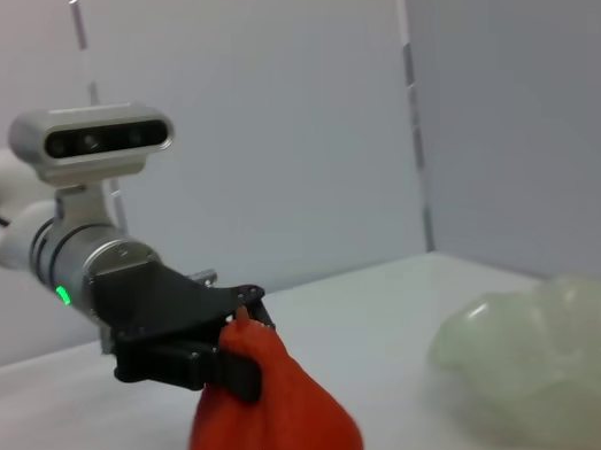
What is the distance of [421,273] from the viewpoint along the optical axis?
88.2 centimetres

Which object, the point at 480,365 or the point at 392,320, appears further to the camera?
the point at 392,320

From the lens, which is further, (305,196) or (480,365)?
(305,196)

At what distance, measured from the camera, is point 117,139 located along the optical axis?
0.386m

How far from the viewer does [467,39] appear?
2.646 ft

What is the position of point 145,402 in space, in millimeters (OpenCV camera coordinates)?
(-138, 159, 621)

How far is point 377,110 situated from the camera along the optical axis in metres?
0.925

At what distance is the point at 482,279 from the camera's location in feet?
2.659

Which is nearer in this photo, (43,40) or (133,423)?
(133,423)

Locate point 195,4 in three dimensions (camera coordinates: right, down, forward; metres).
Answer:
(-0.124, -0.263, 0.837)

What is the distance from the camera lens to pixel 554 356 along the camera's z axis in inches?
21.30

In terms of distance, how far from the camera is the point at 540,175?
0.743 meters

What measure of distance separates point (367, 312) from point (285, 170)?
0.772 ft

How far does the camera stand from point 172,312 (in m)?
0.358

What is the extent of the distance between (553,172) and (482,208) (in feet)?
0.445

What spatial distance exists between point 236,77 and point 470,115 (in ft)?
0.944

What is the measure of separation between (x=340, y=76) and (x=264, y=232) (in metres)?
0.225
